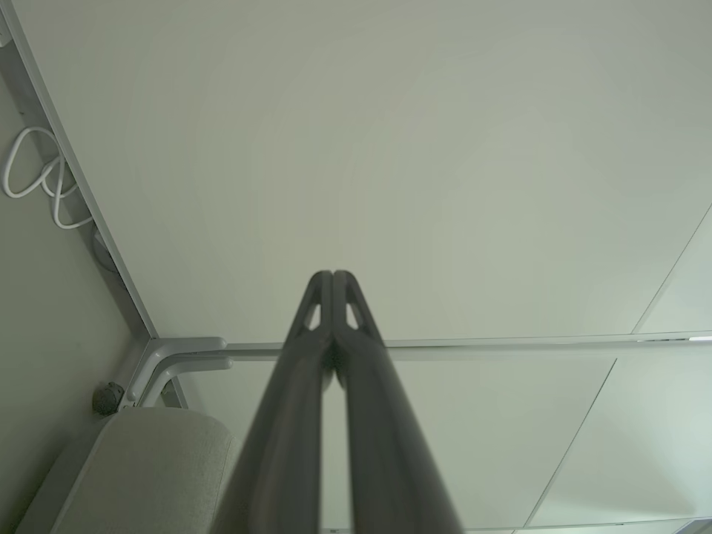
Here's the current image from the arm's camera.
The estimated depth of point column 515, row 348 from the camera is 90 cm.
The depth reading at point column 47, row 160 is 63 cm.
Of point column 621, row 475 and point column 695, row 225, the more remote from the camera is point column 621, row 475.
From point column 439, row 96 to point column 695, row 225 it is 61 cm.
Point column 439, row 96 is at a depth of 57 cm.
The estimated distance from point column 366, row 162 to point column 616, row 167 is 45 cm.
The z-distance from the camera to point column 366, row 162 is 63 cm.
